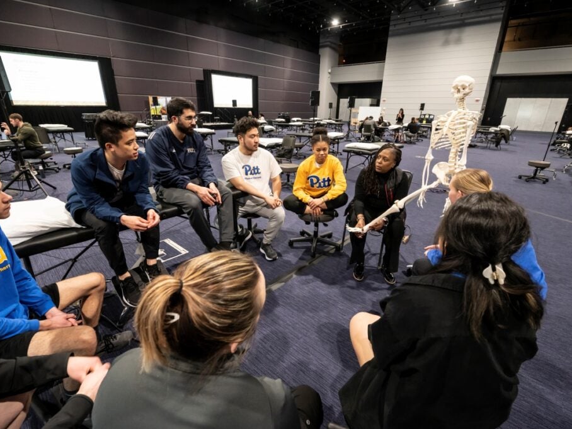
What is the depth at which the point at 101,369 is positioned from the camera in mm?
1014

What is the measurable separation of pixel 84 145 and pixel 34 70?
9.56 feet

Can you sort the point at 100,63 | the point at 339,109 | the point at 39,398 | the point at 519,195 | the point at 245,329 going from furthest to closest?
the point at 339,109
the point at 100,63
the point at 519,195
the point at 39,398
the point at 245,329

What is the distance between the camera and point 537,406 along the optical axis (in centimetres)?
152

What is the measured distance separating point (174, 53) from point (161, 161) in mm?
12131

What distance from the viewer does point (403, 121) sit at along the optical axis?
665 inches

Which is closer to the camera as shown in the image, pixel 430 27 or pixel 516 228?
pixel 516 228

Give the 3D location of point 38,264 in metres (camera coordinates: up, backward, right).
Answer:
(-0.51, -2.75, -2.52)

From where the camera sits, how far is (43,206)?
73.8 inches

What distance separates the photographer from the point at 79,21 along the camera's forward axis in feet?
30.8

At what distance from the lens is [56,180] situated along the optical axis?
552cm

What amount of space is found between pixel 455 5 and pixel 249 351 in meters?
18.9

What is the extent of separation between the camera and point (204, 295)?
2.04 feet

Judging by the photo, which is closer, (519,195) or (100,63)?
(519,195)

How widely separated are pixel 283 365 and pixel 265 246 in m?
1.42

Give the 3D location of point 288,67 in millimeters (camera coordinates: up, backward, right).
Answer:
(9212, -16780, 183)

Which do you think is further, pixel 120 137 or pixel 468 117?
pixel 468 117

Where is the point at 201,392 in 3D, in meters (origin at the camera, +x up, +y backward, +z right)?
(-0.39, -0.59, -0.18)

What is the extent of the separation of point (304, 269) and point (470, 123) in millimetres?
2638

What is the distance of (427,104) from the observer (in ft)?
53.0

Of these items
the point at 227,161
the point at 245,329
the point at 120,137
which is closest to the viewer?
the point at 245,329

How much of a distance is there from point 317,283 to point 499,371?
1827mm

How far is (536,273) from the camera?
142 centimetres
